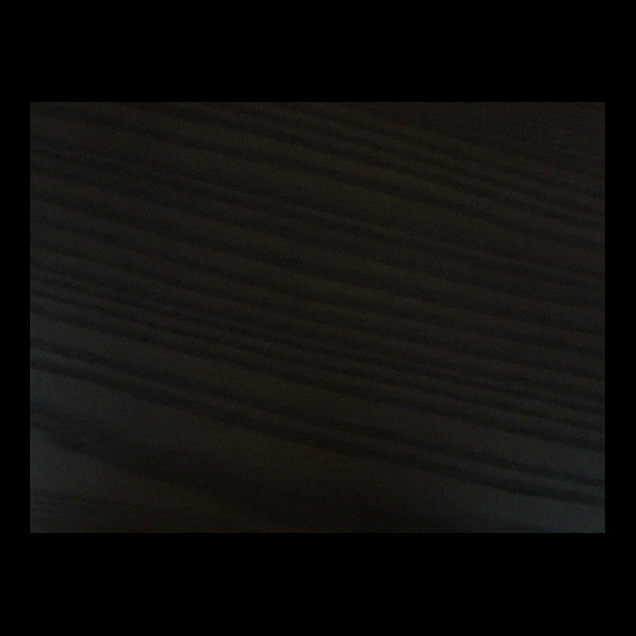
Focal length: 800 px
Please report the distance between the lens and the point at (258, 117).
25.4 cm
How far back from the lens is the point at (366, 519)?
29.9 cm
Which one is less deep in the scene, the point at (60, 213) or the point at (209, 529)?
the point at (60, 213)
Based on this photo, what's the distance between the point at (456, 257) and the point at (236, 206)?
7.7 cm
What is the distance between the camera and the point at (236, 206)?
26.0 cm
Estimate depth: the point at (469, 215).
27.0 cm
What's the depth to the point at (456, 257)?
27.4 cm
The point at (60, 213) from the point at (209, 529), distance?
12.6 cm
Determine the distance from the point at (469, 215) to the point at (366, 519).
11.9 cm
